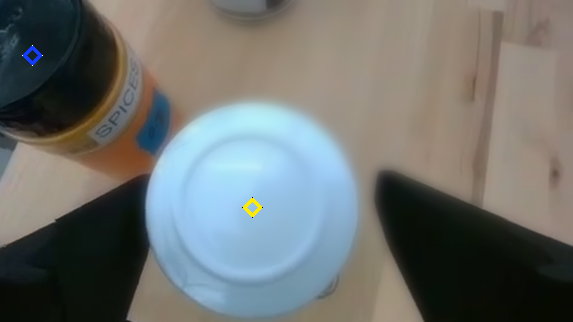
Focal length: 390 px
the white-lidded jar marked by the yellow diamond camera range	7.7 centimetres
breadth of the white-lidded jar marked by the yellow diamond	4.4 centimetres
